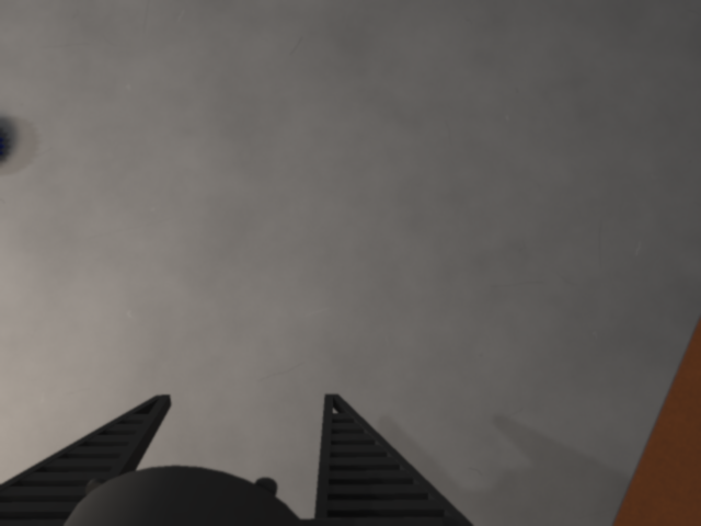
The distance from the camera to the spot at pixel column 566, row 509 is 0.256 m.
The distance between the lens and the spot at pixel column 671, row 221 is 0.283 m.
Between the spot at pixel column 455, row 374 and the spot at pixel column 200, row 288, the distance is 0.157 m.
A string stretched from the spot at pixel column 671, row 221 to the spot at pixel column 70, row 53 would measure 0.393 m.
The spot at pixel column 200, row 288 sits 0.277 m from the camera.
Straight-line distance, the spot at pixel column 663, row 282 to the spot at pixel column 566, row 509: 0.142 m.
The photo places the spot at pixel column 455, row 374 at a depth of 0.268 m.
